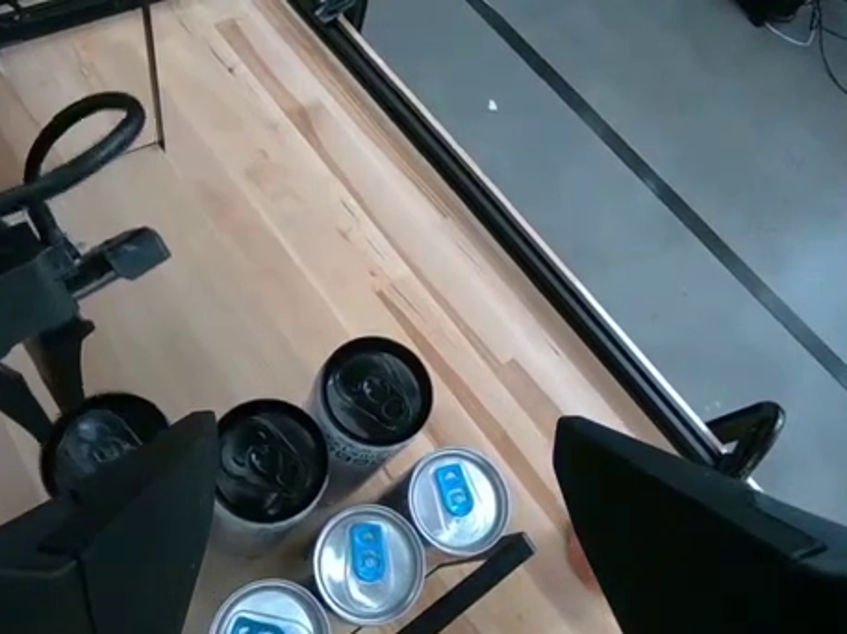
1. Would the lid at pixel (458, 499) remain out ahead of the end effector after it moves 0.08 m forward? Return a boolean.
true
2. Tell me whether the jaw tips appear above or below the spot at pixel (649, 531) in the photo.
above
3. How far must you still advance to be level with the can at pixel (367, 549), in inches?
5 in
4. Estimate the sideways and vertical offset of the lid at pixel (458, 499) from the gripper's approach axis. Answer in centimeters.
4 cm right, 12 cm down
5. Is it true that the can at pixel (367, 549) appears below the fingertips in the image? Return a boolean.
true
